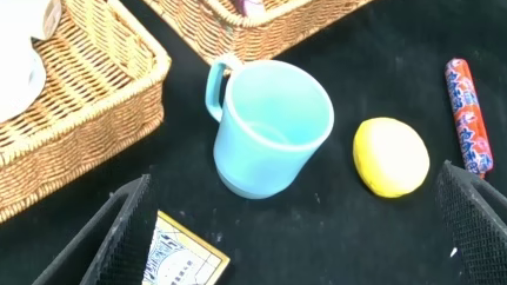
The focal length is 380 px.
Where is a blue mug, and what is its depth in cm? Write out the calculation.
Location: (274, 116)
Edges: (257, 198), (275, 61)
Size in pixels = √((275 - 257)² + (198 - 61)²) = 138 px
Actual size ≈ 10.9 cm
Depth = focal length × actual size / size in pixels = 380 × 10.9 / 138 = 30.0 cm
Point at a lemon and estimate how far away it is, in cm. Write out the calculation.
Location: (392, 157)
Edges: (378, 118), (403, 194)
Size in pixels = √((403 - 378)² + (194 - 118)²) = 80 px
Actual size ≈ 7.4 cm
Depth = focal length × actual size / size in pixels = 380 × 7.4 / 80 = 35.1 cm
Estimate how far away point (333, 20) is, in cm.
47.8
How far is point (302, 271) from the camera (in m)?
0.32
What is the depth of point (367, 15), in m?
0.50
